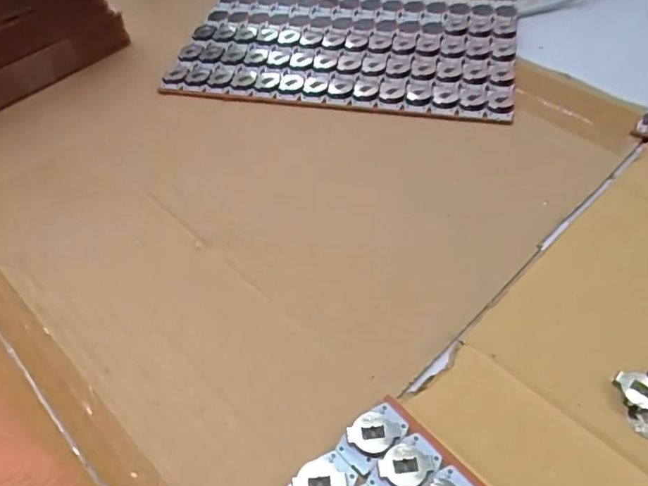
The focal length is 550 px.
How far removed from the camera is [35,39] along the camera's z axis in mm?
384

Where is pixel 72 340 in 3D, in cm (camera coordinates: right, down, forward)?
(-12.6, 4.9, 27.1)

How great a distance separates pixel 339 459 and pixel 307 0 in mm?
369

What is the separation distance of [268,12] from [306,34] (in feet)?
0.146

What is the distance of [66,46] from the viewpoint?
0.400 metres

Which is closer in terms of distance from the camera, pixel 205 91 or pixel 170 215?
pixel 170 215

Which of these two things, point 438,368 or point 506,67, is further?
point 506,67

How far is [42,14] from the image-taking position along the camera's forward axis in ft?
1.224

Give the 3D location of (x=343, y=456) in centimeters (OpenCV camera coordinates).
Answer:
(0.8, 8.8, 22.5)

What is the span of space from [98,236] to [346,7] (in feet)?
0.923

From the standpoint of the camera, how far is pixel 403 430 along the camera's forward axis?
230 millimetres

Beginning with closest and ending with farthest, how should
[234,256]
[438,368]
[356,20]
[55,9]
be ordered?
[438,368], [234,256], [55,9], [356,20]

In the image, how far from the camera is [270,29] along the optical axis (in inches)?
17.24

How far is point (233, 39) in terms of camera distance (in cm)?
43.6

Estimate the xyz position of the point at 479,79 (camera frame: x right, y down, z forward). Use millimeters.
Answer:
(108, -114, 387)

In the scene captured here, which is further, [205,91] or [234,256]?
[205,91]

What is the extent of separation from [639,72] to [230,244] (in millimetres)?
380

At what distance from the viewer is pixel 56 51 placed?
1.307 feet

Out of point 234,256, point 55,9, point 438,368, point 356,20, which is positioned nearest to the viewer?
point 438,368

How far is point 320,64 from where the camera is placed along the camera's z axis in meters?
0.410

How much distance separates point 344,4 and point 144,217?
0.851 feet

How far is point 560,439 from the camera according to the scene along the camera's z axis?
0.230 metres

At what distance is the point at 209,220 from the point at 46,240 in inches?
3.80
